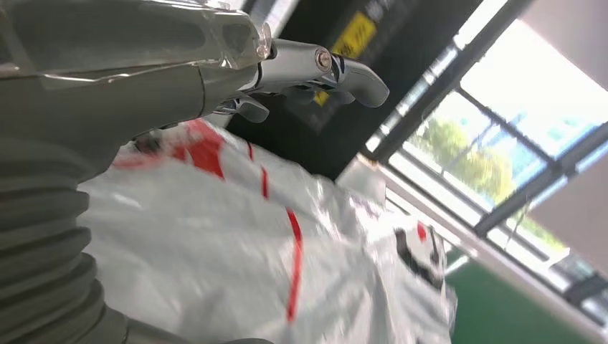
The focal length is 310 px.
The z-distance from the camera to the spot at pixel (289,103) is 34.4 cm.
